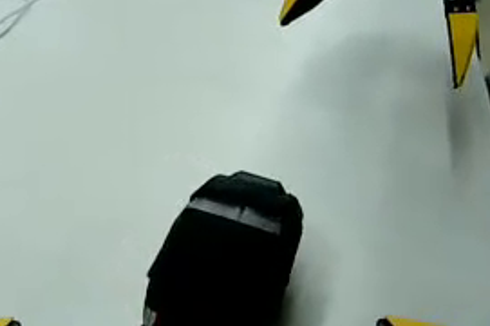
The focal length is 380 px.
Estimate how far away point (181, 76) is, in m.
0.33
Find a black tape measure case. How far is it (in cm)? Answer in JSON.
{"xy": [221, 272], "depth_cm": 11.5}
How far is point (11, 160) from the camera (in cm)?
26.3
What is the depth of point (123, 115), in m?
0.29
